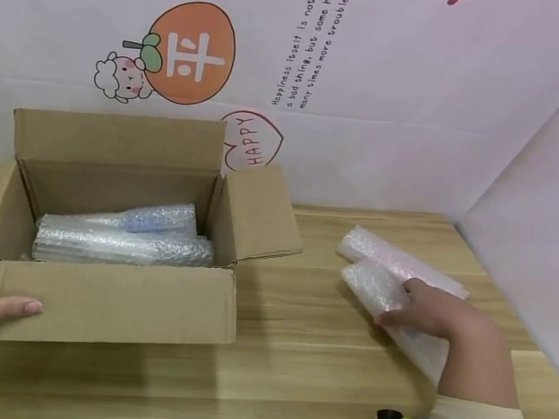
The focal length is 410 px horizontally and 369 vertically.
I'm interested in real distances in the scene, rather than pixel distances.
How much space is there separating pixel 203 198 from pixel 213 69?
20.5 centimetres

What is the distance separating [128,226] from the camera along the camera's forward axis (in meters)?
0.527

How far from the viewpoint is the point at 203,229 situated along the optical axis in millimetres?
609

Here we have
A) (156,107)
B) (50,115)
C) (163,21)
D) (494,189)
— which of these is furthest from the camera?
(494,189)

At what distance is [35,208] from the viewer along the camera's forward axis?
0.515 meters

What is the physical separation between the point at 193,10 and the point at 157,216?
0.303 meters

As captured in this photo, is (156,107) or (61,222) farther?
(156,107)

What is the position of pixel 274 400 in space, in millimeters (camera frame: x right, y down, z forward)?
(-9, 257, 523)

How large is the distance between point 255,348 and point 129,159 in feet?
1.066

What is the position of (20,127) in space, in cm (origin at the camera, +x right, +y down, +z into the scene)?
(-30.4, -10.8, 43.1)

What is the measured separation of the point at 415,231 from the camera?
0.905m

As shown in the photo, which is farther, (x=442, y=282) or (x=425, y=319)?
(x=442, y=282)

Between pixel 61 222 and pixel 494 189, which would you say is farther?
pixel 494 189

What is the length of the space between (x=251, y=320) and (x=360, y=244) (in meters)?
0.245

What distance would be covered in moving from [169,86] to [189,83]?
29 millimetres

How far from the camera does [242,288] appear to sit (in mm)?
640

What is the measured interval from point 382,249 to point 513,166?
288 mm

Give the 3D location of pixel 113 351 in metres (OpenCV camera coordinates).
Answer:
(-0.209, 0.202, 0.502)

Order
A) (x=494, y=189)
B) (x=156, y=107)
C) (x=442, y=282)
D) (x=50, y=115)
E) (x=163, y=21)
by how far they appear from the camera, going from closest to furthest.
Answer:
(x=50, y=115), (x=163, y=21), (x=156, y=107), (x=442, y=282), (x=494, y=189)

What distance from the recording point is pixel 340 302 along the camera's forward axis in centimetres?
66.8

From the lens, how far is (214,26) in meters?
0.520

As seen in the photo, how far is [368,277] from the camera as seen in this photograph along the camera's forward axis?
0.659 meters

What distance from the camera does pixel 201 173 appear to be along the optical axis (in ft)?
1.759
